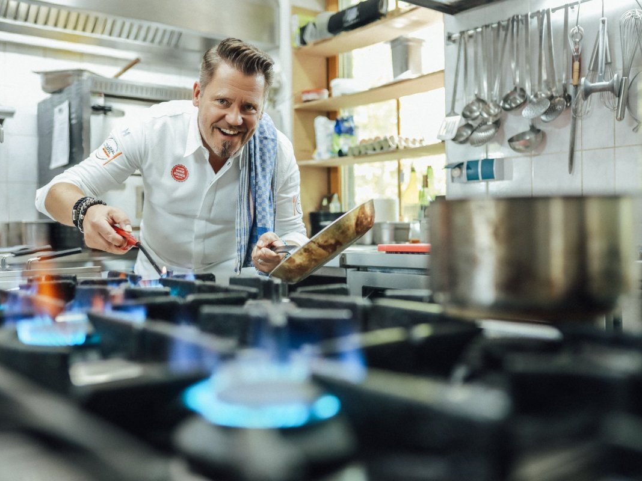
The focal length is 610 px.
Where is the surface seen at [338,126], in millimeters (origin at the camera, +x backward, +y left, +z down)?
(-3317, -95, -620)

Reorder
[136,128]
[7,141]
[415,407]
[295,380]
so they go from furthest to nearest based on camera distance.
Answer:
1. [7,141]
2. [136,128]
3. [295,380]
4. [415,407]

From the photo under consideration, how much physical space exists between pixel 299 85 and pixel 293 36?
0.27m

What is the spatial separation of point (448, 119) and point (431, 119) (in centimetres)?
51

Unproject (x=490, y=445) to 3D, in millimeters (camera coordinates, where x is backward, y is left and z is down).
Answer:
(-258, -72, 87)

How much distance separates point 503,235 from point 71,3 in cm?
283

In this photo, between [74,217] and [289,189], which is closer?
[74,217]

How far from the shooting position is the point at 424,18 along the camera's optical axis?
293cm

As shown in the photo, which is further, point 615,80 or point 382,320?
point 615,80

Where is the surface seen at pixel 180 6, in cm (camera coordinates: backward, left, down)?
(-309, 71, -118)

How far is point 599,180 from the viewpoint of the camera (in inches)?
88.3

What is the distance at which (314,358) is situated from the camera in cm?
40

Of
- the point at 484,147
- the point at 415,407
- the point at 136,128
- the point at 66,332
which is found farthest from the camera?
the point at 484,147

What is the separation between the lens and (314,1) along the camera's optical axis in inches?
143

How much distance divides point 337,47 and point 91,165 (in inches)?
78.3

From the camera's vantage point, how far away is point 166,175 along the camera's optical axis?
1.82 m

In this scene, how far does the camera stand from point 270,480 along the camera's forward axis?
0.88ft

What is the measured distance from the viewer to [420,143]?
2.92 m

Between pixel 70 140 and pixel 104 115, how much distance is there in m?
0.21

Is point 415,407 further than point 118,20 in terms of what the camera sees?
No

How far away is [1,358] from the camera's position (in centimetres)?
43

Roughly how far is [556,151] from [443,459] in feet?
7.53

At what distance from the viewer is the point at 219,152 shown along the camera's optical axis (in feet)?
5.89
